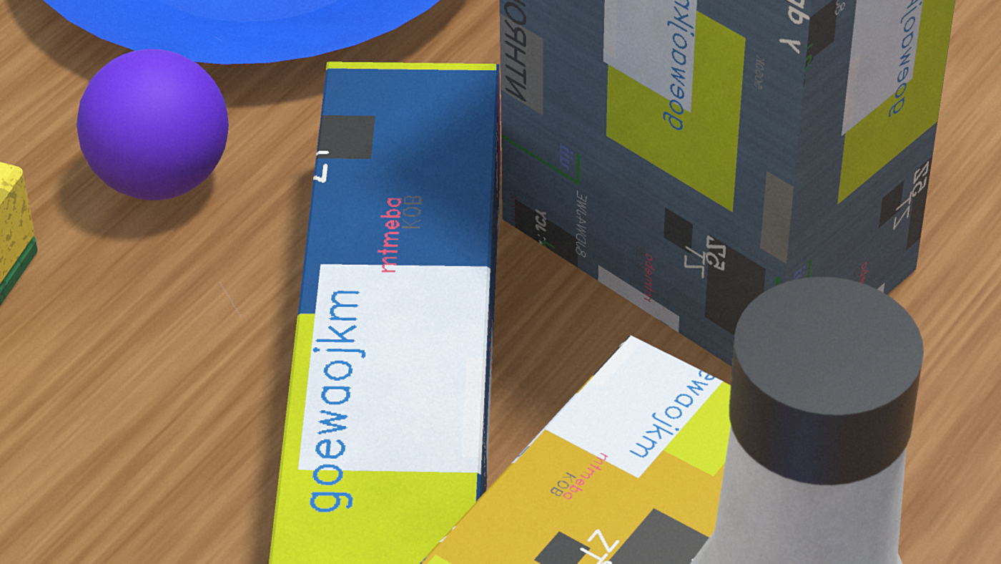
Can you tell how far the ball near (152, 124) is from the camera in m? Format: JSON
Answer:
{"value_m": 0.744}
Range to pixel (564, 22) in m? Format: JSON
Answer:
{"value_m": 0.693}
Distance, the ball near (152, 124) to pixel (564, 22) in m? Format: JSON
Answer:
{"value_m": 0.129}
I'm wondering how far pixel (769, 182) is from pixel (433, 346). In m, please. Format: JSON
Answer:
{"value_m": 0.096}
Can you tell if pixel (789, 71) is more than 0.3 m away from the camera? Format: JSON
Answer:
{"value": true}
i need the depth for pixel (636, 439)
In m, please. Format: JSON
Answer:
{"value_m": 0.604}
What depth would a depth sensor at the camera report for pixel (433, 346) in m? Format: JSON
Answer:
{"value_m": 0.678}
